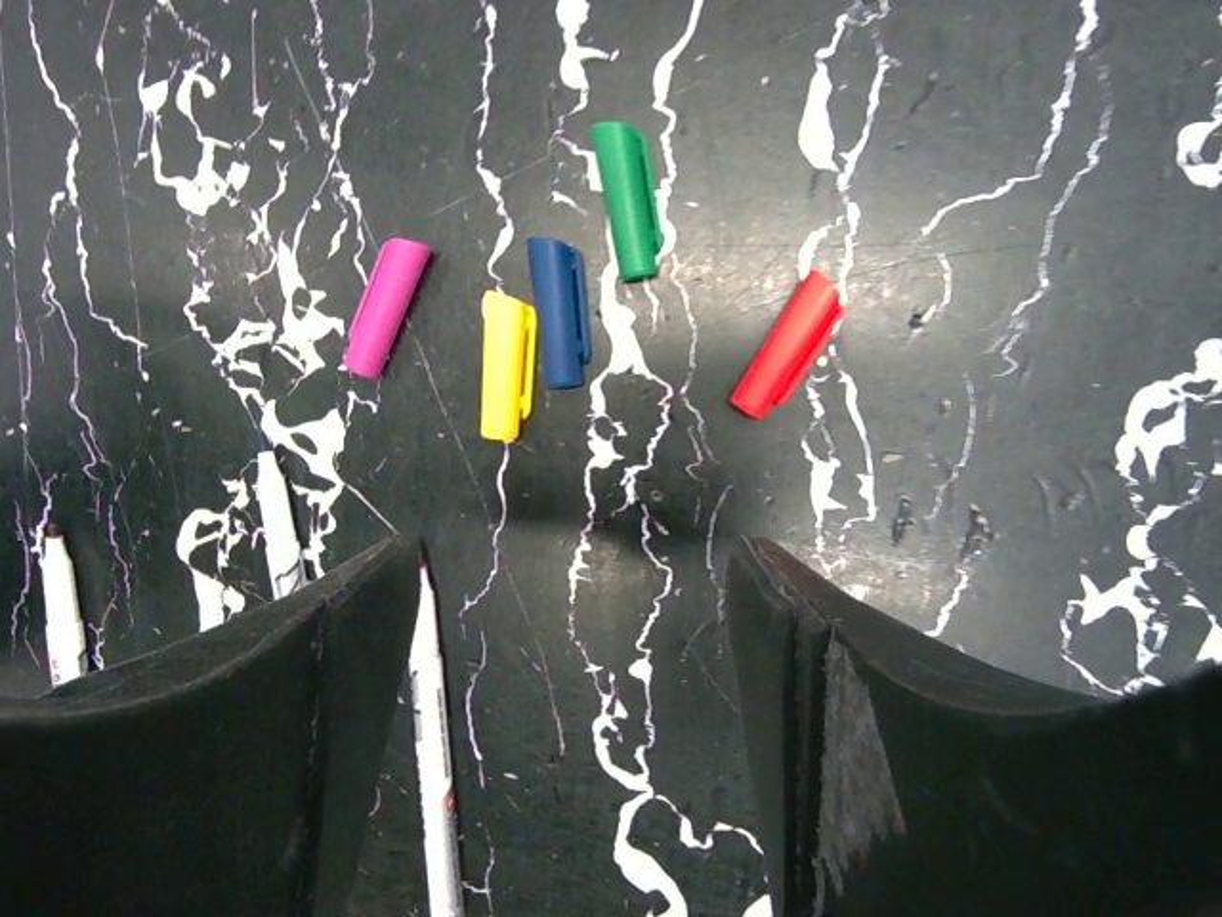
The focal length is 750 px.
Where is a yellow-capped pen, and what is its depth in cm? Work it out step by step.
Pixel: (510, 325)
Opposite edges: (508, 297), (508, 440)
Apparent size = 440 - 297 = 143 px
Real size ≈ 4.1 cm
Depth = focal length * real size / apparent size = 750 * 4.1 / 143 = 21.5 cm
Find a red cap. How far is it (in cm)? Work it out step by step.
Pixel: (799, 335)
Opposite edges: (749, 416), (832, 282)
Apparent size = sqrt((832 - 749)^2 + (416 - 282)^2) = 158 px
Real size ≈ 4.1 cm
Depth = focal length * real size / apparent size = 750 * 4.1 / 158 = 19.5 cm
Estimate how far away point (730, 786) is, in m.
0.236
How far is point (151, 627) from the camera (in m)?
0.249
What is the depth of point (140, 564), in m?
0.245
